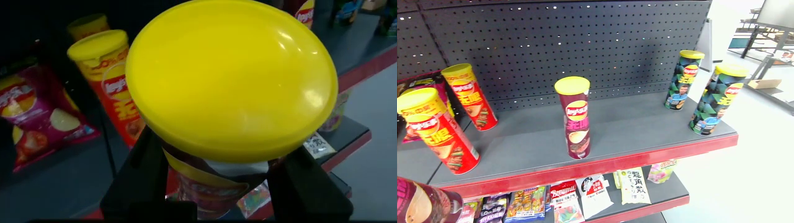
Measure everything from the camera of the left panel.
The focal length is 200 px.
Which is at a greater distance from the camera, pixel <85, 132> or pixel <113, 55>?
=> Pixel <85, 132>
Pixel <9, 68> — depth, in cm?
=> 40.0 centimetres
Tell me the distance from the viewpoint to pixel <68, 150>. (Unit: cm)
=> 42.2 centimetres
